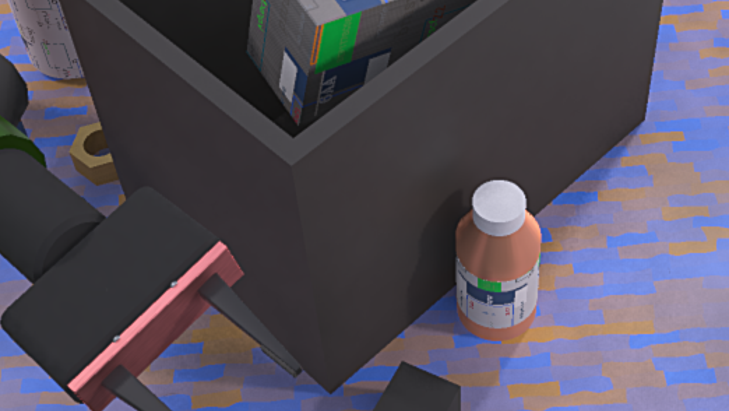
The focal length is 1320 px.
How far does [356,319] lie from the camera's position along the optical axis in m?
0.767

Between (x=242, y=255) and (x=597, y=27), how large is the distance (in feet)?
0.815

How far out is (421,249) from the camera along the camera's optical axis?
0.776m

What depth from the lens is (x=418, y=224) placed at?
0.755 m

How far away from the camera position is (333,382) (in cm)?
79.2

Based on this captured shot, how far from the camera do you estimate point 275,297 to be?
765 millimetres

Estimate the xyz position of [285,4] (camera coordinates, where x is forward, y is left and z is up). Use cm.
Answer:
(69.7, 4.2, 10.6)

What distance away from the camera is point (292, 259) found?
704 millimetres

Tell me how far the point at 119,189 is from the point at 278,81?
0.701 feet

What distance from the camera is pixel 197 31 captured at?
0.818 meters

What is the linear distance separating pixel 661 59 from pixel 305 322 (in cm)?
36.0

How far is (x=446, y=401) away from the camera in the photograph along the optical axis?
0.749 m

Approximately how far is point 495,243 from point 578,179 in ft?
0.527

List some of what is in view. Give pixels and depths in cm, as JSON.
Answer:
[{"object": "box", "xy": [361, 0], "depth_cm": 68.9}, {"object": "bottle", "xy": [497, 263], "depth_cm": 75.2}]

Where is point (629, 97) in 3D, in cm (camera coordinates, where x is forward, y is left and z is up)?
(87.1, -17.6, 7.2)
